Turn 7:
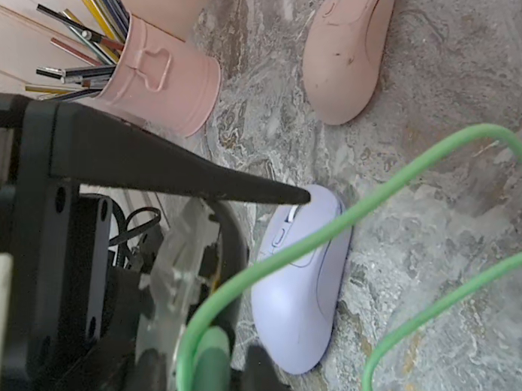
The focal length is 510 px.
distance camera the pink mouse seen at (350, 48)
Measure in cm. 34.0 centimeters
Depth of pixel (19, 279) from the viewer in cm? 12.6 centimeters
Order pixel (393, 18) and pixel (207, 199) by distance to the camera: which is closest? pixel (207, 199)
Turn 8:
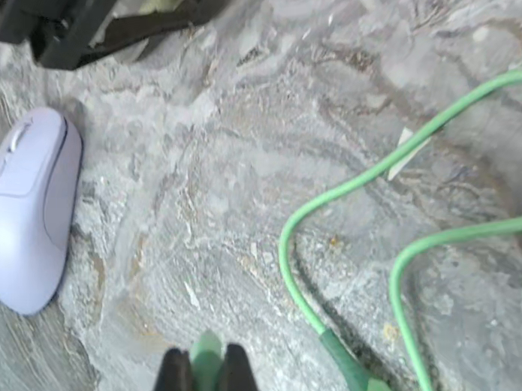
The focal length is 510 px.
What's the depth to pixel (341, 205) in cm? 20.8 centimeters
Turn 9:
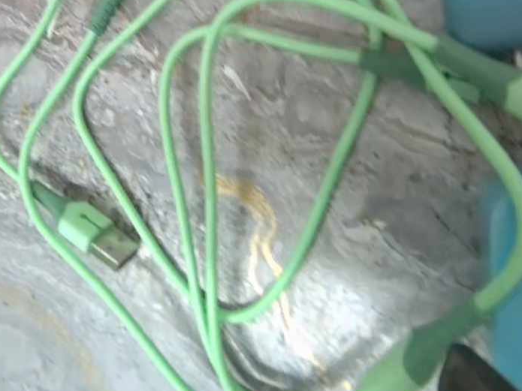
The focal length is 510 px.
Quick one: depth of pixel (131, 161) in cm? 18.8 centimeters
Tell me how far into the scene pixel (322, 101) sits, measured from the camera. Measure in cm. 16.0 centimeters
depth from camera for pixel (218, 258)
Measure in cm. 18.1 centimeters
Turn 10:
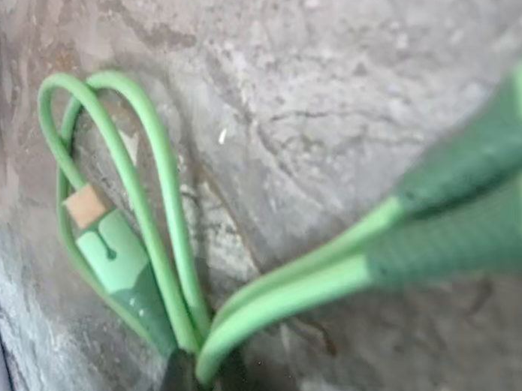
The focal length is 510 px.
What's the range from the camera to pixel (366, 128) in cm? 7.2 centimeters
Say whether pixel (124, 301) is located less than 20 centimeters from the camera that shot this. yep
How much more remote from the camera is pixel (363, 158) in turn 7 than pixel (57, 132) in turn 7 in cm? 22.2 centimeters
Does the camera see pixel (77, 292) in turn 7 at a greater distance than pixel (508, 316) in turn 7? nope
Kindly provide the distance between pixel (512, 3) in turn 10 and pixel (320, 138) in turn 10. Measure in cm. 3.2 centimeters
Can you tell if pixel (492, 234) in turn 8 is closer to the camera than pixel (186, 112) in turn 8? yep
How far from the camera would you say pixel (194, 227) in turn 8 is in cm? 24.6 centimeters
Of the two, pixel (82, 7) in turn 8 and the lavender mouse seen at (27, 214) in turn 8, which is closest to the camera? pixel (82, 7) in turn 8
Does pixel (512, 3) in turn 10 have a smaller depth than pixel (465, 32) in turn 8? yep
